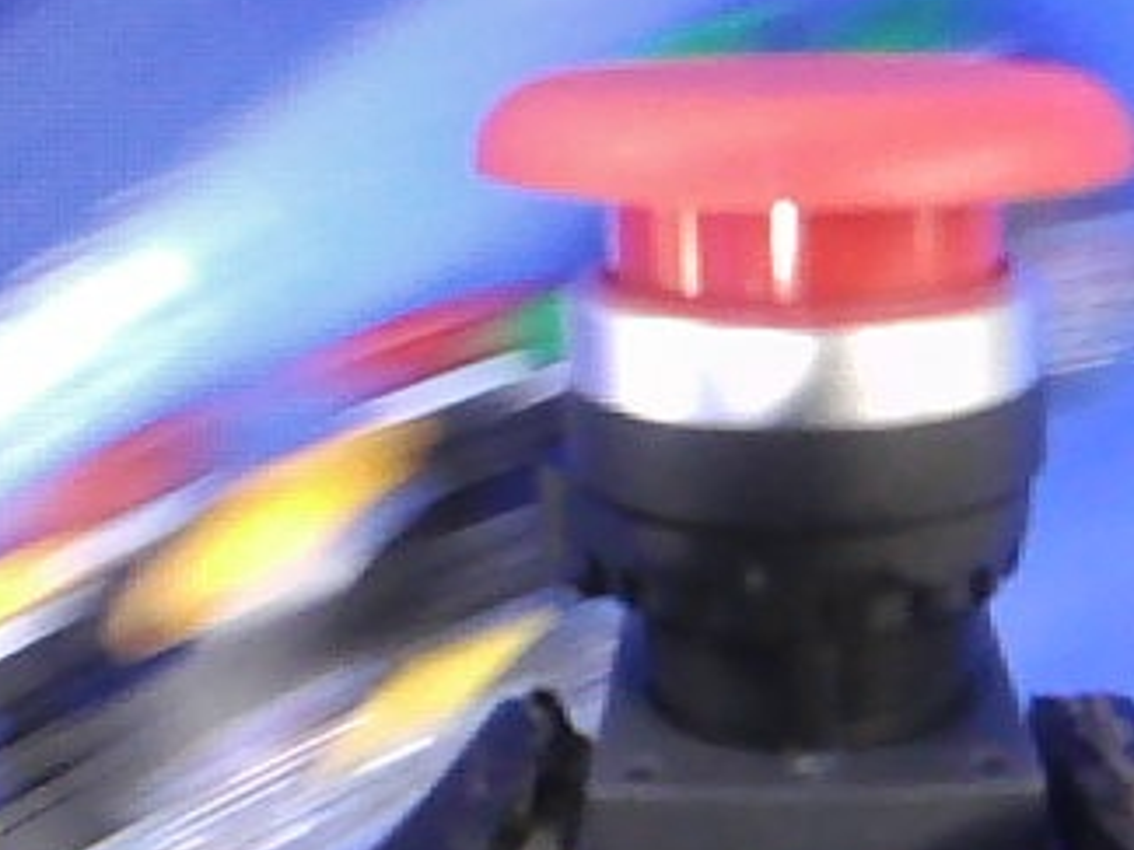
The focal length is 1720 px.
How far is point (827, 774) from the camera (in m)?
0.103
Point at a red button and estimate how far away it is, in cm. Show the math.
Location: (806, 187)
Opposite edges: (519, 185), (1104, 185)
Apparent size = 1104 - 519 = 585 px
Real size: about 3.3 cm
Depth = focal length * real size / apparent size = 1720 * 3.3 / 585 = 9.7 cm
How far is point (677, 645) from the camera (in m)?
0.105
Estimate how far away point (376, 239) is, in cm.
33.0
